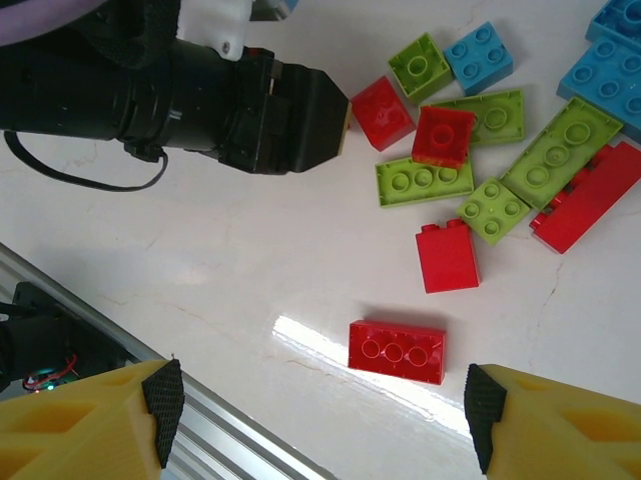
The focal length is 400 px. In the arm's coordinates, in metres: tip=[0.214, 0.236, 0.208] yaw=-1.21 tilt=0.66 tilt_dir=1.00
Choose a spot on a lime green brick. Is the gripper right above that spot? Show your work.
Lime green brick: at (582, 129)
Where the gripper would land: (441, 301)
Error right in the image ≈ 0.083 m
Error up in the image ≈ 0.106 m
Image right, in the arm's axes = (cos(yaw), sin(yaw)) = (cos(-1.21), sin(-1.21)) = (0.353, -0.936)
Image up, in the arm's axes = (-sin(yaw), cos(yaw)) = (0.936, 0.353)
Move = error right × image right + error up × image up = 0.083 × (0.353, -0.936) + 0.106 × (0.936, 0.353) = (0.129, -0.040) m
Goal = tip + move = (0.214, 0.236) + (0.129, -0.040) = (0.343, 0.196) m
Length of the move = √(0.129² + (-0.040)²) = 0.135 m
Lined up (within 0.02 m)? 0.135 ≥ 0.02, so no
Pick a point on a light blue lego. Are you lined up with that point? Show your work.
Light blue lego: at (479, 60)
Where the gripper would land: (441, 301)
Error right in the image ≈ 0.027 m
Error up in the image ≈ 0.154 m
Image right, in the arm's axes = (cos(yaw), sin(yaw)) = (cos(-1.21), sin(-1.21)) = (0.353, -0.936)
Image up, in the arm's axes = (-sin(yaw), cos(yaw)) = (0.936, 0.353)
Move = error right × image right + error up × image up = 0.027 × (0.353, -0.936) + 0.154 × (0.936, 0.353) = (0.154, 0.029) m
Goal = tip + move = (0.214, 0.236) + (0.154, 0.029) = (0.368, 0.265) m
Length of the move = √(0.154² + 0.029²) = 0.157 m
Lined up (within 0.02 m)? 0.157 ≥ 0.02, so no
